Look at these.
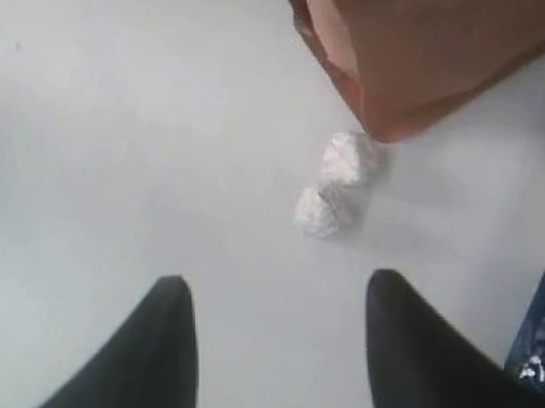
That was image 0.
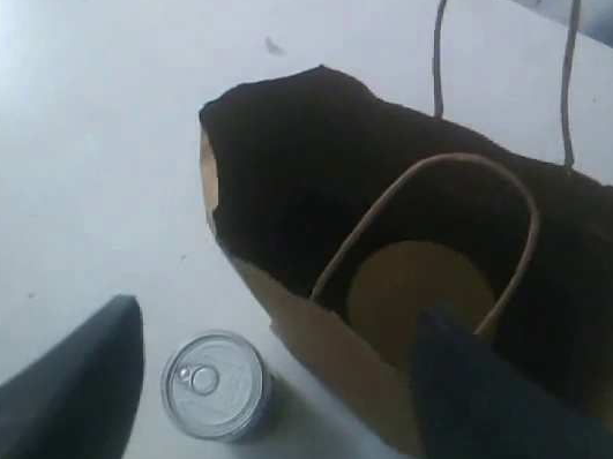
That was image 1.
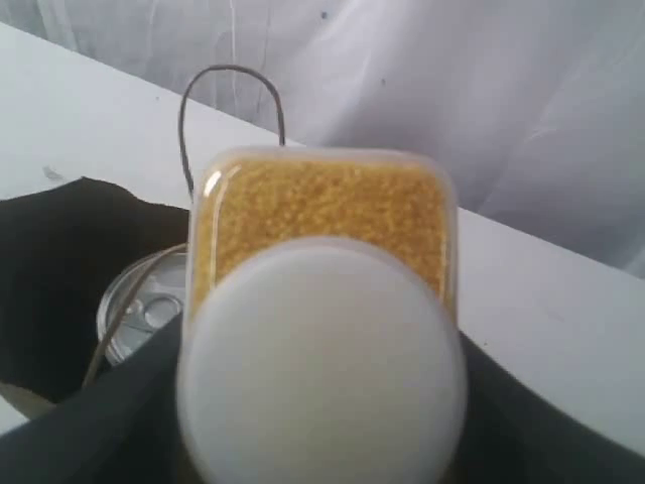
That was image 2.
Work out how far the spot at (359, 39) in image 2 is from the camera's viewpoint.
67.4 centimeters
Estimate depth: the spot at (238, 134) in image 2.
74.6 centimeters
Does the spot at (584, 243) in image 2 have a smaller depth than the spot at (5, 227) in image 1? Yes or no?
no
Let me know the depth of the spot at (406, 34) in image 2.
64.1 centimeters
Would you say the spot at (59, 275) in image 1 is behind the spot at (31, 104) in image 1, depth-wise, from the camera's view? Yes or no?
no
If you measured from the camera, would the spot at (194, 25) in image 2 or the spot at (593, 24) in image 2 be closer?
the spot at (593, 24) in image 2
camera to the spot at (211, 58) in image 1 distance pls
68.6 centimeters
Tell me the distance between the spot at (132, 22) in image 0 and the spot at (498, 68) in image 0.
14.0 centimeters
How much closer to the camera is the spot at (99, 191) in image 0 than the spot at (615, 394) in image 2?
30.8 centimeters
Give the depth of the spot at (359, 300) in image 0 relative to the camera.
22.6 centimeters
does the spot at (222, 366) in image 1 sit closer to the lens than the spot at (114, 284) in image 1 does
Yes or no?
yes
